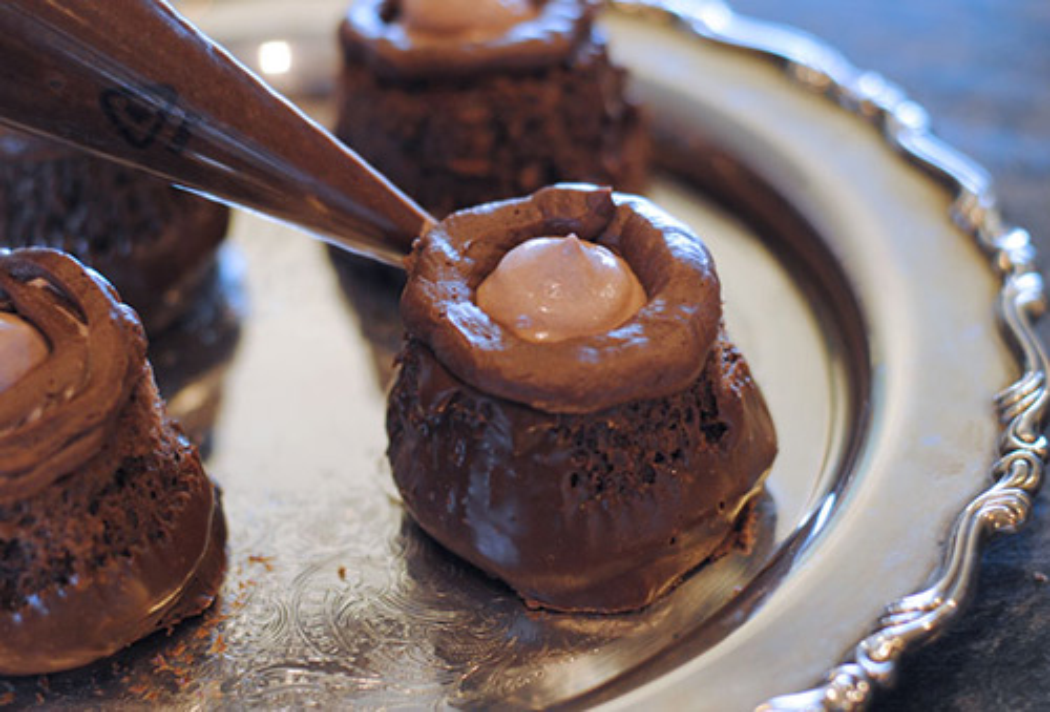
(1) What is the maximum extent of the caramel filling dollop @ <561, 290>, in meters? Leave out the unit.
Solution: 0.026
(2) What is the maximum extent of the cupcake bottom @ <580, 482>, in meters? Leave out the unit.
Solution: 0.059
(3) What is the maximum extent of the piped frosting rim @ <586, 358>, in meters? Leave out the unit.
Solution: 0.050
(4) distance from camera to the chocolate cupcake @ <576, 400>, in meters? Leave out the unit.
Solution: 0.289
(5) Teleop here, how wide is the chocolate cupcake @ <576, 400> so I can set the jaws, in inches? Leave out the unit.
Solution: 2.3
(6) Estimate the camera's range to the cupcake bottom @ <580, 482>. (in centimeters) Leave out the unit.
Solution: 29.9
